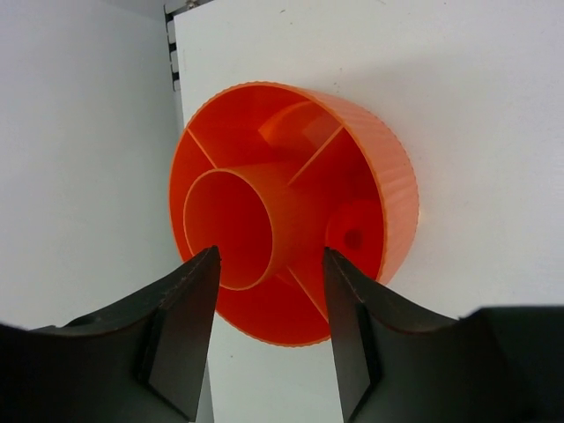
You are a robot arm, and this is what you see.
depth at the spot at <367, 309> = 0.08 metres
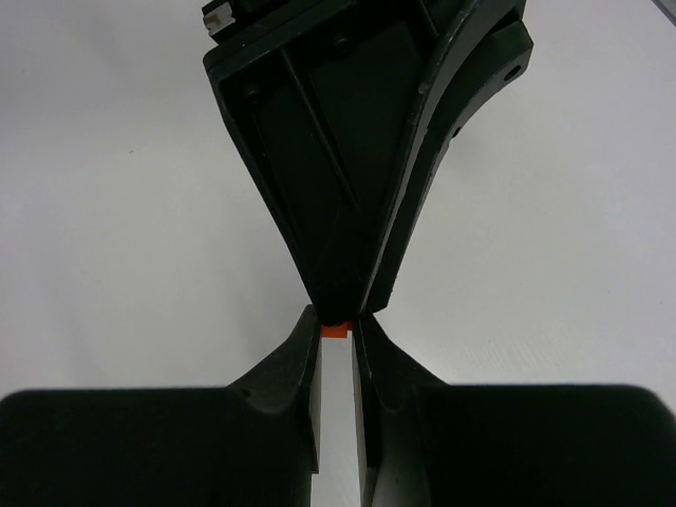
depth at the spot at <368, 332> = 0.12 metres
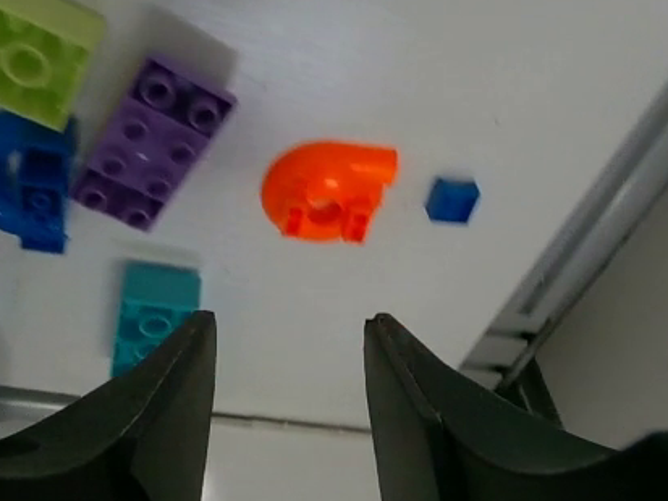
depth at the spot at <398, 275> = 0.28 metres
